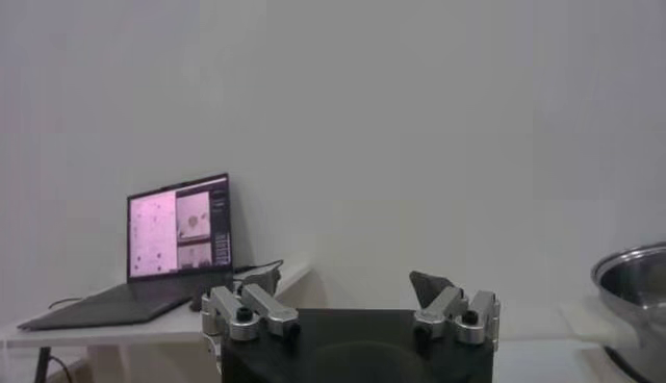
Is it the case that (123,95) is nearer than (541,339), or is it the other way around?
(541,339)

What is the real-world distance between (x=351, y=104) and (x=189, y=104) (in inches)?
18.19

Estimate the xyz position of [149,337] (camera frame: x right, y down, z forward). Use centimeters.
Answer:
(-29.9, 23.3, 54.7)

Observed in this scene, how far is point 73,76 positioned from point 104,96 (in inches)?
5.85

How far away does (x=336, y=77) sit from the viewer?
788mm

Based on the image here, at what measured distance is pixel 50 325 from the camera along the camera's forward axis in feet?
2.26

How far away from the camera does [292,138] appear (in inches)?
32.78

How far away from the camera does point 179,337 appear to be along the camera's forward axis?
0.52 m

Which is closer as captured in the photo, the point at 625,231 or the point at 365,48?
the point at 625,231

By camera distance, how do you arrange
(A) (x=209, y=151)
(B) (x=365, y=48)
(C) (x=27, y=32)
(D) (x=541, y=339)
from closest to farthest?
(D) (x=541, y=339)
(B) (x=365, y=48)
(A) (x=209, y=151)
(C) (x=27, y=32)

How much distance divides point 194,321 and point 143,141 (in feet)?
2.15

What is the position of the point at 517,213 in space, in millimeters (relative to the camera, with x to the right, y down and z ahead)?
(361, 41, 672)

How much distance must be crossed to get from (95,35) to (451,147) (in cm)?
109.5

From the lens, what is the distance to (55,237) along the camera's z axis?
114.6 centimetres

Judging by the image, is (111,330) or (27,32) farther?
(27,32)

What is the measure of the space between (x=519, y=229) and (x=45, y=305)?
59.19 inches

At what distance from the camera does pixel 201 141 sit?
3.041 feet

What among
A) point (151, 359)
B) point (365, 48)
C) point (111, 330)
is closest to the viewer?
point (111, 330)

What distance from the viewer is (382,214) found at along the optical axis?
0.77m

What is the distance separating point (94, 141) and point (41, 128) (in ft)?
0.83

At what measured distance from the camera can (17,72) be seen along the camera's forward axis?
1.16m

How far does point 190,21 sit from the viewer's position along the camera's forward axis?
0.92 meters

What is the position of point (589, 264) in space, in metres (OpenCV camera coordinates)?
(0.477, 0.134, 0.635)
